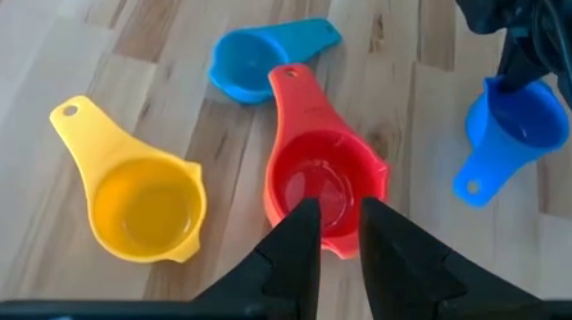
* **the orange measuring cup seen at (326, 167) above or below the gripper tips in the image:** above
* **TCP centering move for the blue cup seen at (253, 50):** 54mm left and 13mm up
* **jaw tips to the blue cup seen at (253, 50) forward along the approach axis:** 251mm
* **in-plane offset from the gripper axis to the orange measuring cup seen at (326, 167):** 5mm right and 69mm down
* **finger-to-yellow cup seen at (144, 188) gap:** 228mm
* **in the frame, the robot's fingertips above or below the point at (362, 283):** above
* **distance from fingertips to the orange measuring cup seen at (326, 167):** 211mm
